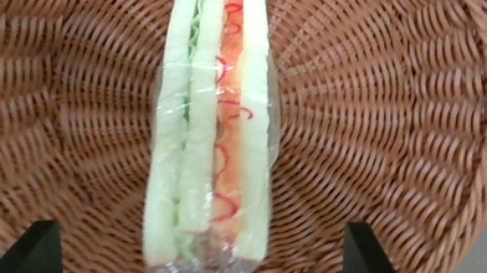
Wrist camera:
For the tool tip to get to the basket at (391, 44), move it 10.2 cm right, 5.0 cm up and 13.2 cm forward.
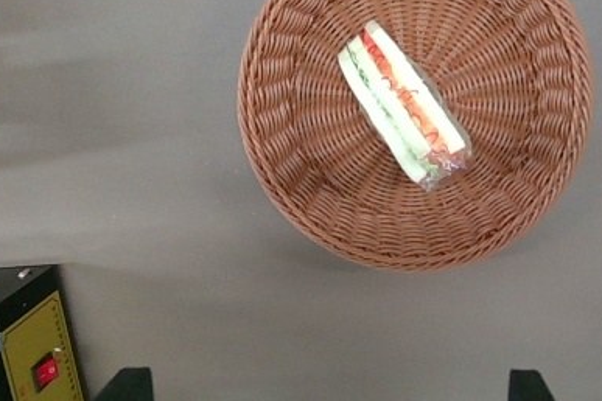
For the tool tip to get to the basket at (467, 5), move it 8.9 cm right, 14.6 cm up and 38.2 cm forward.
